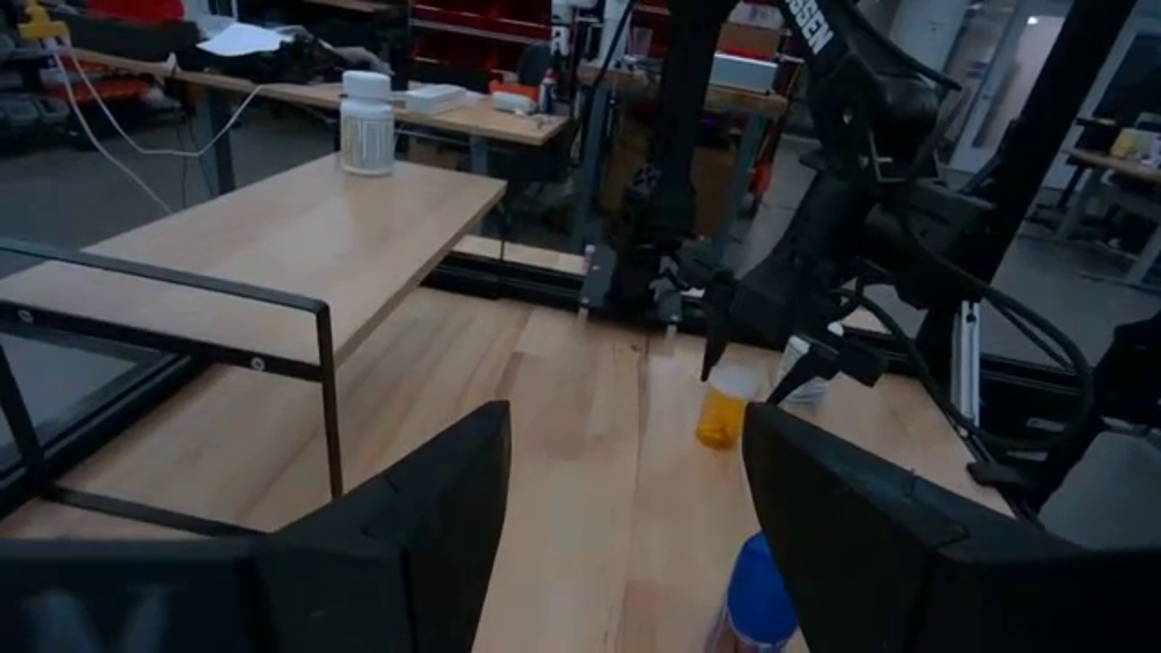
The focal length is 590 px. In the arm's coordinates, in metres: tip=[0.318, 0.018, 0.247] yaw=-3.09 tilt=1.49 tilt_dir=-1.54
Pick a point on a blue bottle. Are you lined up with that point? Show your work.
Blue bottle: at (759, 595)
Where the gripper would land if it went straight down: below the image
Offset right in the image ≈ 0.104 m
Offset up in the image ≈ 0.121 m
Image right, in the arm's axes = (cos(yaw), sin(yaw)) = (cos(-3.09), sin(-3.09)) = (-0.999, -0.052)
Image up, in the arm's axes = (-sin(yaw), cos(yaw)) = (0.052, -0.999)
Move = offset right · image right + offset up · image up = 0.104 · (-0.999, -0.052) + 0.121 · (0.052, -0.999) = (-0.098, -0.126) m
Target = tip + move = (0.318, 0.018) + (-0.098, -0.126) = (0.220, -0.108) m
Length of the move = √((-0.098)² + (-0.126)²) = 0.160 m
Lined up (within 0.02 m)? 0.160 ≥ 0.02, so no
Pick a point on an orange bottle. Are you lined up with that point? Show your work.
Orange bottle: at (728, 403)
Where the gripper would land if it went straight down: below the image
Offset right in the image ≈ 0.142 m
Offset up in the image ≈ 0.337 m
Image right, in the arm's axes = (cos(yaw), sin(yaw)) = (cos(-3.09), sin(-3.09)) = (-0.999, -0.052)
Image up, in the arm's axes = (-sin(yaw), cos(yaw)) = (0.052, -0.999)
Move = offset right · image right + offset up · image up = 0.142 · (-0.999, -0.052) + 0.337 · (0.052, -0.999) = (-0.124, -0.344) m
Target = tip + move = (0.318, 0.018) + (-0.124, -0.344) = (0.194, -0.326) m
Length of the move = √((-0.124)² + (-0.344)²) = 0.366 m
Lined up (within 0.02 m)? 0.366 ≥ 0.02, so no
